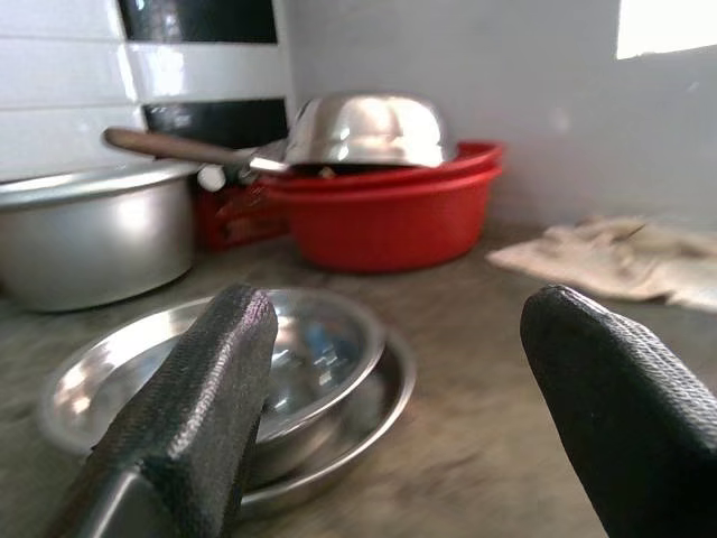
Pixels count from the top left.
The spot at pixel 6,66 is how far from the camera?
(A) 129.0 centimetres
(B) 65.3 centimetres
B

I'd like the distance from the camera to the spot at pixel 304,50.
(A) 87.2 centimetres
(B) 131.1 centimetres
(C) 196.9 centimetres
A

From where the camera sits, does the spot at pixel 659,434 lie nearer than the spot at pixel 150,277?
(A) Yes
(B) No
A

